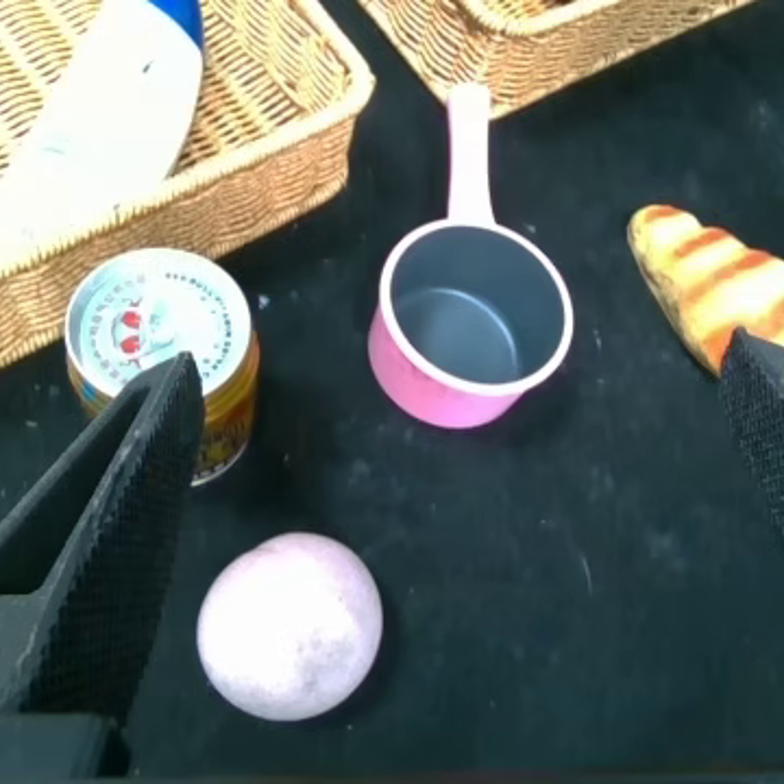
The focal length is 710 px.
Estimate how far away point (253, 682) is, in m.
0.243
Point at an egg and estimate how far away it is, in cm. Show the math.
Position in the image: (290, 628)
Edge pixels: (223, 696), (359, 560)
Size in pixels = sqrt((359 - 223)^2 + (696 - 560)^2) = 192 px
Actual size ≈ 6.6 cm
Distance = focal length * actual size / size in pixels = 710 * 6.6 / 192 = 24.4 cm
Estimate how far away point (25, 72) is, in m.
0.355
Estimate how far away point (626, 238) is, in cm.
41.5
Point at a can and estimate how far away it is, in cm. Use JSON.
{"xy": [160, 305], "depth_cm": 24.2}
